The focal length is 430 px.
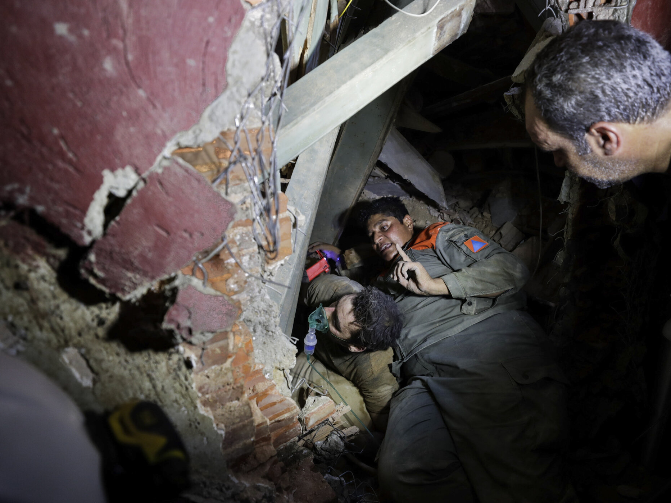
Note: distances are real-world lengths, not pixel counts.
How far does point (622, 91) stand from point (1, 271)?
1.89m

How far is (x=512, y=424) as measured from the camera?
7.96ft

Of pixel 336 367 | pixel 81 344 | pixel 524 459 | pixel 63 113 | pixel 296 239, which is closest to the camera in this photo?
pixel 63 113

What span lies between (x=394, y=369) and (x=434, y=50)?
212 centimetres

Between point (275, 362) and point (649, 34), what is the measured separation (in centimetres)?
219

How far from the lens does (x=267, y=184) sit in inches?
53.6

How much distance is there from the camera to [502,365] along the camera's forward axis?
2.67 meters

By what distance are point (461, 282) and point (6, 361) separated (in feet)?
8.47

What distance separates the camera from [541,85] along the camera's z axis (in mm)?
1546

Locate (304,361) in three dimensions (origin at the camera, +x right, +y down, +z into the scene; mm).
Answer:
(-223, 795, 3073)

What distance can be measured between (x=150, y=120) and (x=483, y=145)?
3.35 metres

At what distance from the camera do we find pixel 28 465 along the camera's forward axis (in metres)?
0.73

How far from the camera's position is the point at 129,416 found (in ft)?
3.29

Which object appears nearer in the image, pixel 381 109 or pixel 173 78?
pixel 173 78

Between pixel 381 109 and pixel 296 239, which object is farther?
pixel 381 109

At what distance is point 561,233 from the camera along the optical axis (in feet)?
11.2

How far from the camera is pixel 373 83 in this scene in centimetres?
161

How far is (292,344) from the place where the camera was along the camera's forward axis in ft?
5.66

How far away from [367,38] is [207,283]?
1050 millimetres

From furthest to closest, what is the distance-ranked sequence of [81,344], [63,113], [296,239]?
[296,239] → [81,344] → [63,113]

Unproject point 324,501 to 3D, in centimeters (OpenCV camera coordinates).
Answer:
(-4, 107, 180)

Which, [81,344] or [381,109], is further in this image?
[381,109]

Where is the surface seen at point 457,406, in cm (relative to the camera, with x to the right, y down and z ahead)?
(76, 96, 262)
